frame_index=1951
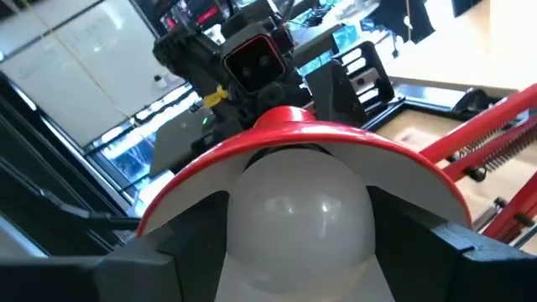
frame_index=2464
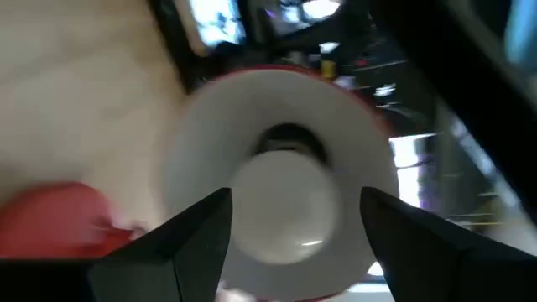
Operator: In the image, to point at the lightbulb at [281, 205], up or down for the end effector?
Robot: down
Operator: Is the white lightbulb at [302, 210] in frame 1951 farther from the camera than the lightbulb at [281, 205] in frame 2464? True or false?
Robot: False.
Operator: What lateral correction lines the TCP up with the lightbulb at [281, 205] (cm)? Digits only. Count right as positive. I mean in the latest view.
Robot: -0.6
